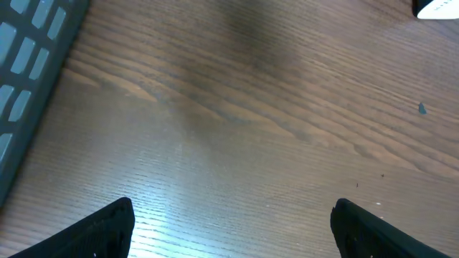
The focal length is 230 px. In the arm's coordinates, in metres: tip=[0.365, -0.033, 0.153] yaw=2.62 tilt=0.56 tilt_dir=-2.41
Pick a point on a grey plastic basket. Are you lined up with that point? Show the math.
Grey plastic basket: at (40, 22)
Where the gripper would land: (201, 170)
Error right in the image ≈ -0.125 m
Error up in the image ≈ 0.115 m
Image right, in the arm's axes = (cos(yaw), sin(yaw)) = (cos(2.62), sin(2.62)) = (-0.867, 0.498)
Image up, in the arm's axes = (-sin(yaw), cos(yaw)) = (-0.498, -0.867)
Move = error right * image right + error up * image up = -0.125 * (-0.867, 0.498) + 0.115 * (-0.498, -0.867) = (0.051, -0.162) m
Target = tip + move = (0.365, -0.033) + (0.051, -0.162) = (0.416, -0.195) m
Distance to move = sqrt(0.051^2 + (-0.162)^2) = 0.170 m
Lined up (within 0.02 m)? 0.170 >= 0.02, so no
